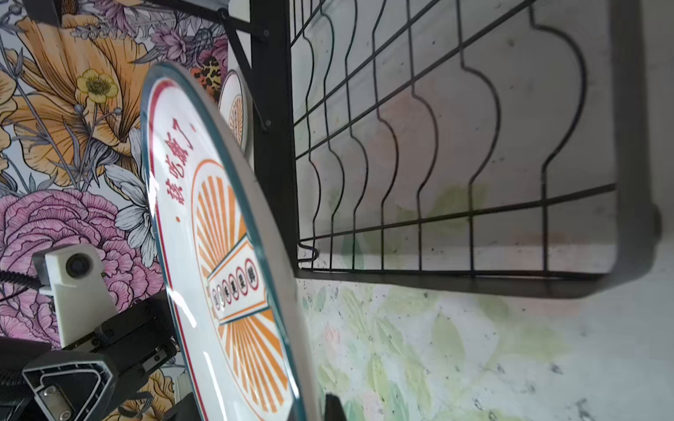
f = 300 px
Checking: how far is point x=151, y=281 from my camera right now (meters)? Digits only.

0.652

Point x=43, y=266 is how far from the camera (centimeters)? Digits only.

23.3

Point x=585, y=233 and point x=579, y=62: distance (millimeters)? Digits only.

73

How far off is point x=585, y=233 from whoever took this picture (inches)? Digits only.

6.0

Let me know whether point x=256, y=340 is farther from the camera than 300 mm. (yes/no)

no

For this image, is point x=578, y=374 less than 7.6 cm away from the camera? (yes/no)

no

